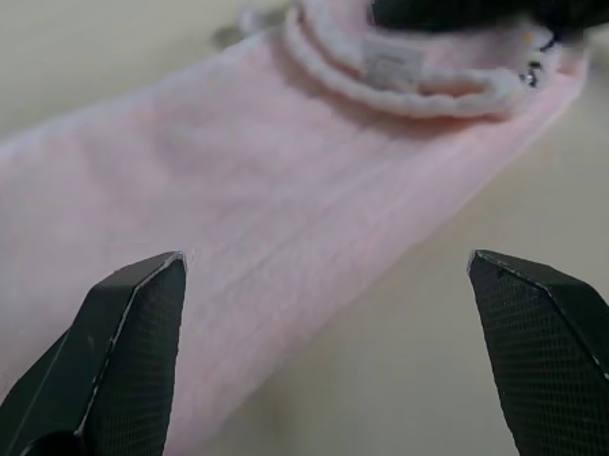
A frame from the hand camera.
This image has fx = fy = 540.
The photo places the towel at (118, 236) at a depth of 6 inches.
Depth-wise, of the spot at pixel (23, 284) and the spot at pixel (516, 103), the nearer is the spot at pixel (23, 284).
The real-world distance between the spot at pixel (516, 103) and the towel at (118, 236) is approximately 6 inches.
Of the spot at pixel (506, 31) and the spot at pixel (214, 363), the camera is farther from the spot at pixel (506, 31).
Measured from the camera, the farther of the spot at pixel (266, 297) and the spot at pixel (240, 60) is the spot at pixel (240, 60).
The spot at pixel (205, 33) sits 10 inches from the camera.
